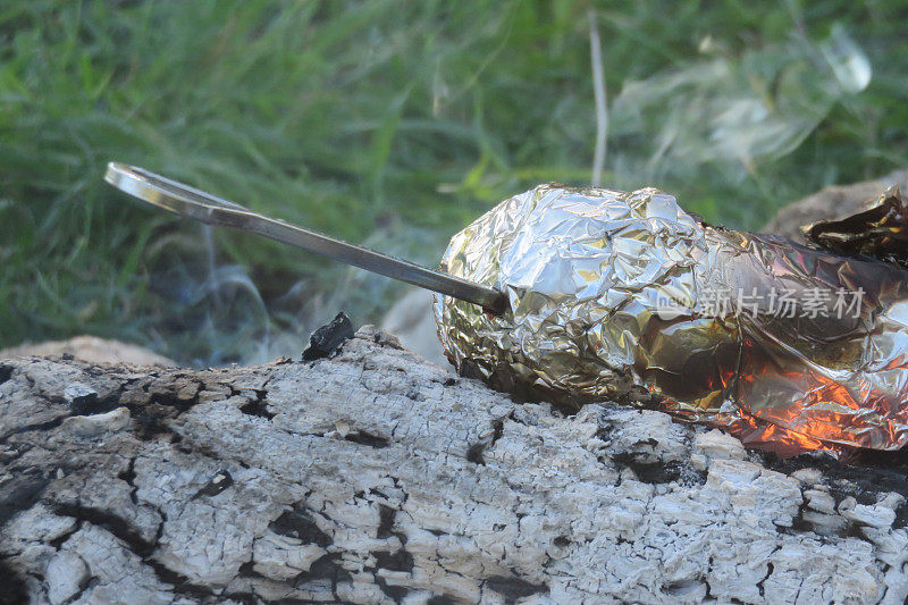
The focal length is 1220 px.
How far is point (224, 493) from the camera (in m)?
0.432
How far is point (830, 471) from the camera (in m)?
0.451
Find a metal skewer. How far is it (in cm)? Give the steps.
Pixel: (292, 234)
Endpoints: (104, 176), (503, 305)
Size in the image = sqrt((503 - 104)**2 + (305 - 176)**2) = 419 px
Real size ~ 15.0 cm
Distance = focal length * real size / size in the image = 1220 * 15.0 / 419 = 43.7 cm
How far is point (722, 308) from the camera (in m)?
0.450
